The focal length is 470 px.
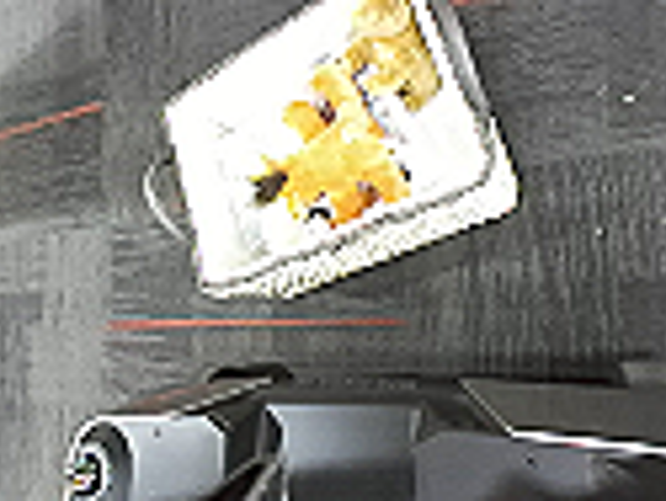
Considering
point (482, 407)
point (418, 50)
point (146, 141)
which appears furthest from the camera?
point (146, 141)

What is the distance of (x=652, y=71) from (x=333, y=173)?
0.403 meters

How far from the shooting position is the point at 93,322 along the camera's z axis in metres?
0.959

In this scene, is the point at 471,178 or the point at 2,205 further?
the point at 2,205

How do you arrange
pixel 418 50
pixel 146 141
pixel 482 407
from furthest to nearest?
pixel 146 141 → pixel 418 50 → pixel 482 407

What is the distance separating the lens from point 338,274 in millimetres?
694

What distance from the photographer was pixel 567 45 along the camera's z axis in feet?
1.898

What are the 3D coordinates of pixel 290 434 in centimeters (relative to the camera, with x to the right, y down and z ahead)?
(-4.2, 18.7, 47.4)

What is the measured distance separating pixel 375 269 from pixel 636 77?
16.28 inches

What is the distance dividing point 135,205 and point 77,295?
9.39 inches

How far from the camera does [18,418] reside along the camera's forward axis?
3.439 ft

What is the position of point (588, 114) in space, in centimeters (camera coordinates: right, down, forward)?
(32.1, -17.1, 56.3)

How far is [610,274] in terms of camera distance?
53.9 centimetres

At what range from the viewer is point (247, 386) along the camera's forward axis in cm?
54.8

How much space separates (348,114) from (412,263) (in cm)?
23.2

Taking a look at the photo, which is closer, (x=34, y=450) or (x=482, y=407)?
(x=482, y=407)

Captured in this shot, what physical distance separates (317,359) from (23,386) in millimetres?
733

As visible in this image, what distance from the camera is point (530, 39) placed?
0.601m

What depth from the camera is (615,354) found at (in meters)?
0.531

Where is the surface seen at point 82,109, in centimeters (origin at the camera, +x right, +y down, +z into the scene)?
(-52.4, -29.7, 101.6)

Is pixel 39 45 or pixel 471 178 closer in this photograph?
pixel 471 178

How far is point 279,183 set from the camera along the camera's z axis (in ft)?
1.774

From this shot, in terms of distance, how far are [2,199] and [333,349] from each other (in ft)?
3.016
